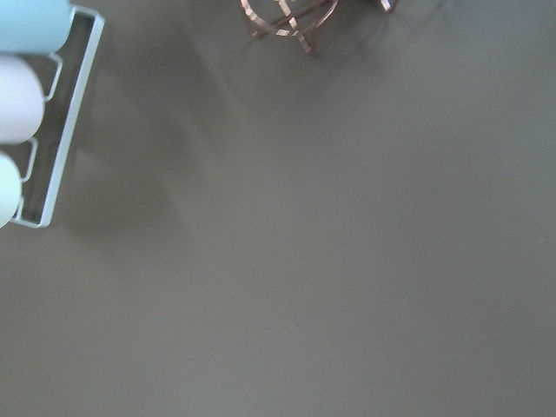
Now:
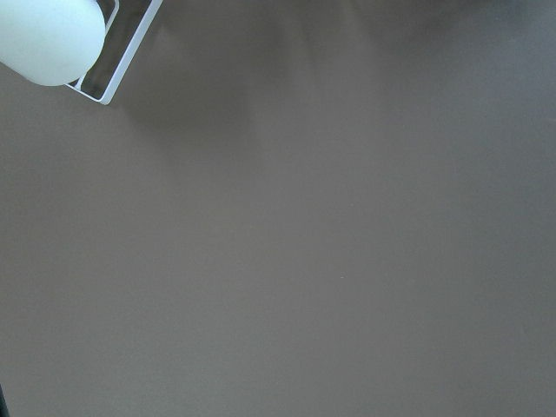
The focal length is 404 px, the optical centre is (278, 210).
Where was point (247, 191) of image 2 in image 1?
[134, 322]
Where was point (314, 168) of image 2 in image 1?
[188, 287]
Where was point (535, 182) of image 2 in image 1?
[380, 253]
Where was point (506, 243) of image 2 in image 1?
[371, 312]
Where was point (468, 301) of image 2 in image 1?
[353, 372]
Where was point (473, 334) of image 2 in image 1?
[366, 401]
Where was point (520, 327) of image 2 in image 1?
[405, 384]
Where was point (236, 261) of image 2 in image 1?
[140, 388]
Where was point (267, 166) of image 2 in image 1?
[147, 295]
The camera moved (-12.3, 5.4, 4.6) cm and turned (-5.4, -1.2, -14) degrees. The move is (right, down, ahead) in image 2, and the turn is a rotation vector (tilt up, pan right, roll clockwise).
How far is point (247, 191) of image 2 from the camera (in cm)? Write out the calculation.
Same point in image 1: (134, 322)
Lens distortion: small
Without the rotation = (134, 322) rotated by (5.4, 1.2, 14) degrees = (128, 246)
Shift in x = 128 - 247 = -119 px
Pixels from centre = 128 - 278 = -150 px
Depth = (focal length * move right - pixels from centre * move ahead) / shift = (404 * (-12.3) - (-150) * 4.6) / (-119) = (-4969.2 - (-690)) / (-119) = -4279.2 / (-119) = 36.0 cm
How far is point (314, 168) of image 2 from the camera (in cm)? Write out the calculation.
Same point in image 1: (188, 287)
Lens distortion: small
Without the rotation = (188, 287) rotated by (5.4, 1.2, 14) degrees = (187, 226)
Shift in x = 187 - 314 = -127 px
Pixels from centre = 187 - 278 = -91 px
Depth = (focal length * move right - pixels from centre * move ahead) / shift = (404 * (-12.3) - (-91) * 4.6) / (-127) = (-4969.2 - (-418.6)) / (-127) = -4550.6 / (-127) = 35.8 cm
